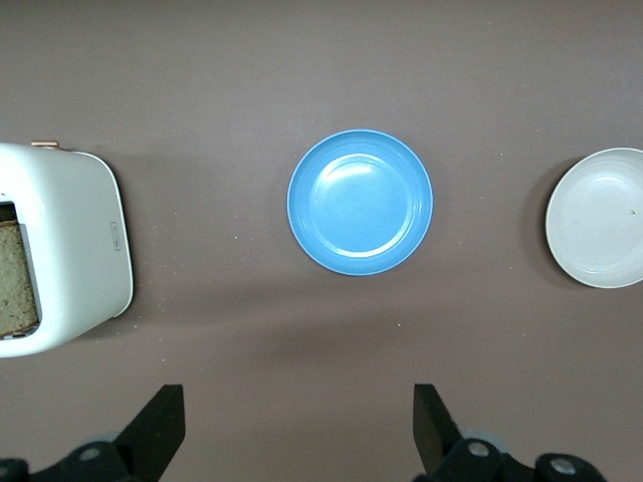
Prompt: In the real world, how wide is the blue plate at 360,195?
(A) 11 in
(B) 22 in
(C) 15 in
(D) 8 in
Response: D

